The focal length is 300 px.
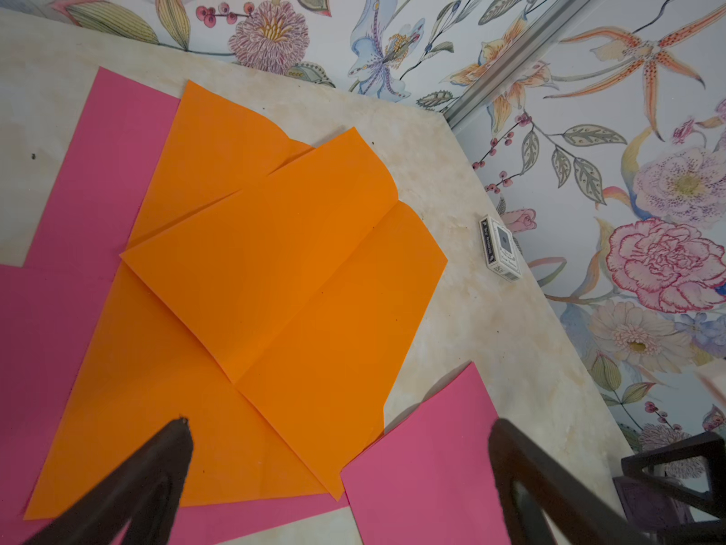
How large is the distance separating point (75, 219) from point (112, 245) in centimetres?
2.4

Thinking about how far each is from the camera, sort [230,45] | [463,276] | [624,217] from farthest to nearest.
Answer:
[624,217] → [463,276] → [230,45]

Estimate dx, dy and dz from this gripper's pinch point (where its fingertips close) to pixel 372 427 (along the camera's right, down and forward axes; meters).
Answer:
(0.014, 0.068, 0.153)

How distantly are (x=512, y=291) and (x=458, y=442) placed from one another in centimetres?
28.5

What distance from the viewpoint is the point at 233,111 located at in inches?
11.05

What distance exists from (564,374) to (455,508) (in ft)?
1.11

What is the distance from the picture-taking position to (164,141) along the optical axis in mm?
228

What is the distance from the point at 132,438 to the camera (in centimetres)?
15.4

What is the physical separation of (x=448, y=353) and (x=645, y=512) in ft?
1.17

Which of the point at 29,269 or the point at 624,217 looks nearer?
the point at 29,269

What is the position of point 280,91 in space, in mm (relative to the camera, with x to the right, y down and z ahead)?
(-97, -198, 345)

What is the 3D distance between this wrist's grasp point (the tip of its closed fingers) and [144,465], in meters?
0.05

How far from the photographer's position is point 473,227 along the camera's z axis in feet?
1.68

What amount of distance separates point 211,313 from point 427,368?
0.702 feet

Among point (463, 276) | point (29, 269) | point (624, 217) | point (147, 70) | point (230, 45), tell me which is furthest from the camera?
point (624, 217)

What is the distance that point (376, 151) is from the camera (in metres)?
0.42

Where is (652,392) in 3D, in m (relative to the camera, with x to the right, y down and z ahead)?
(0.514, 0.200, 0.589)

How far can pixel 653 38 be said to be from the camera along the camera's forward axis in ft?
1.60

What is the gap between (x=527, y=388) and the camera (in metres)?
0.42

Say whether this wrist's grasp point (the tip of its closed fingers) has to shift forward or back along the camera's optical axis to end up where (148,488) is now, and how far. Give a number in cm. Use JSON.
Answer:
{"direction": "back", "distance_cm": 2.3}

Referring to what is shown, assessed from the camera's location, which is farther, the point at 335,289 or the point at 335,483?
the point at 335,289

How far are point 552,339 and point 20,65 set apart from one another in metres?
0.68

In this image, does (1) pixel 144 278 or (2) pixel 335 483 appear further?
(2) pixel 335 483

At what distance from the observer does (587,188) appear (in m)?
0.58

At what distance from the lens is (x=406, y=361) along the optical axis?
0.992ft

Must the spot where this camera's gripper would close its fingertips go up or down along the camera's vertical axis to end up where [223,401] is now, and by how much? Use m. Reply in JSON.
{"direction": "down", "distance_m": 0.028}

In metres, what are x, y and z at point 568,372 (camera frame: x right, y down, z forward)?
(0.328, 0.150, 0.519)
